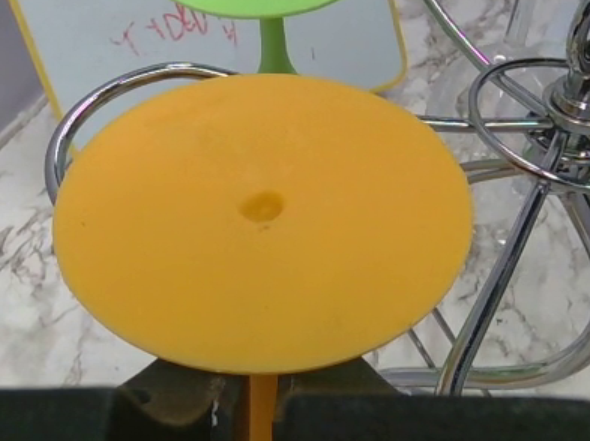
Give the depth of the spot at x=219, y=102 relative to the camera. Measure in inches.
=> Somewhere near 4.8 inches.
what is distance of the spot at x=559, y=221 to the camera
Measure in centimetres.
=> It's 54.5 centimetres away.
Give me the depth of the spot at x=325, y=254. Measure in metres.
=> I'd estimate 0.096 metres.
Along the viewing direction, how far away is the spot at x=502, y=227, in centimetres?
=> 53.6 centimetres, roughly.
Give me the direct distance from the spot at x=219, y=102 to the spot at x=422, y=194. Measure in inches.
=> They're about 1.8 inches apart.
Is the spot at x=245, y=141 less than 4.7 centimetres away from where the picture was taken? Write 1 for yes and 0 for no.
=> 0
